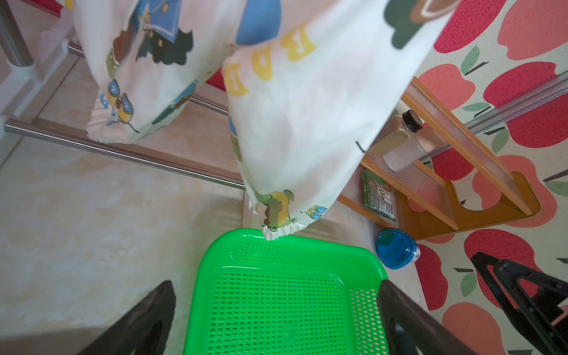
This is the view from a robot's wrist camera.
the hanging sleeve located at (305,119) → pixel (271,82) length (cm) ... 2.3
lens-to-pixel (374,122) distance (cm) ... 9.8
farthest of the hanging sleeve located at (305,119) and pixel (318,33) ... hanging sleeve located at (305,119)
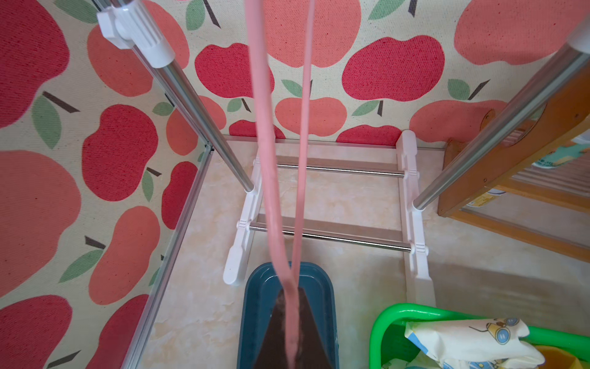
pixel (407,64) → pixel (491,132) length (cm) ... 22.2
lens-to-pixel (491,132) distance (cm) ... 22.8
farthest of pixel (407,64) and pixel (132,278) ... pixel (132,278)
